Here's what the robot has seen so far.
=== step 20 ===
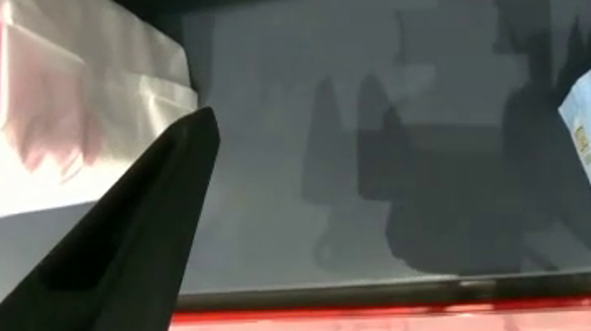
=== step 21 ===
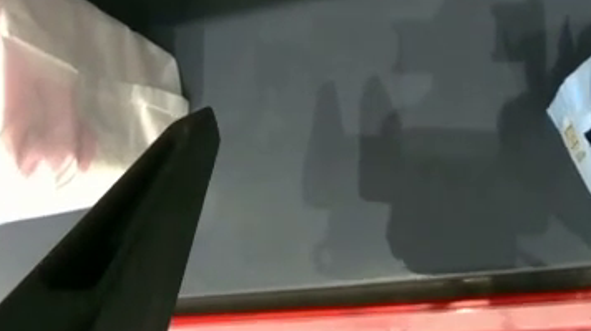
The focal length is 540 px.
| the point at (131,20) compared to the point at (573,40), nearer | The point at (573,40). |
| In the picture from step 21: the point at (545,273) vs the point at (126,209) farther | The point at (545,273). |
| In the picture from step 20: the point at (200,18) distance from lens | 0.268 m. |
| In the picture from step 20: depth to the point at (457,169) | 0.211 m. |
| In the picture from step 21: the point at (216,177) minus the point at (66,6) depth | 0.044 m. |
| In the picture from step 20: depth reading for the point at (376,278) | 0.217 m. |
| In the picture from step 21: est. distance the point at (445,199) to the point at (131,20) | 0.184 m. |
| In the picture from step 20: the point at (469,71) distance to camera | 0.215 m. |
